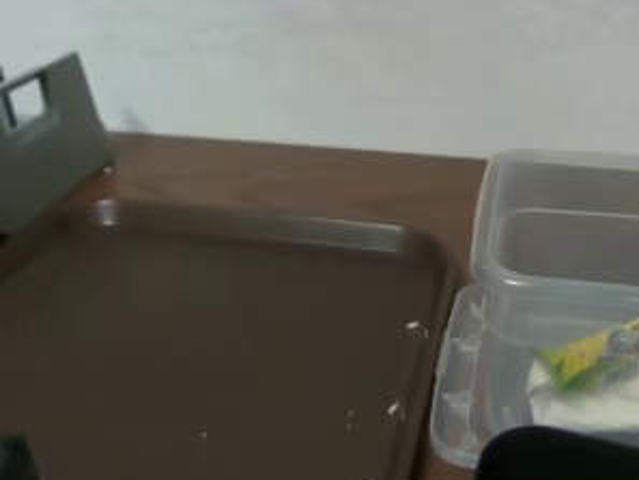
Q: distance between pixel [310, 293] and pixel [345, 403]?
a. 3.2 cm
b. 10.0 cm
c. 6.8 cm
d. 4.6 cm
b
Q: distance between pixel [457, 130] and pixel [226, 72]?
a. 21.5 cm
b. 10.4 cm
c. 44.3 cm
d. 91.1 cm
a
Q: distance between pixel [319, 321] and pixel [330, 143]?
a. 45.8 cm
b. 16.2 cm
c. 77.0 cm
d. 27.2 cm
d
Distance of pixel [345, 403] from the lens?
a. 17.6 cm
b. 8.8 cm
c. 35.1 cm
c
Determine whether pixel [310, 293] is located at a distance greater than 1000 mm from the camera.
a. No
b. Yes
a
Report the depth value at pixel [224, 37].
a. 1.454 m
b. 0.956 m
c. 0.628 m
c
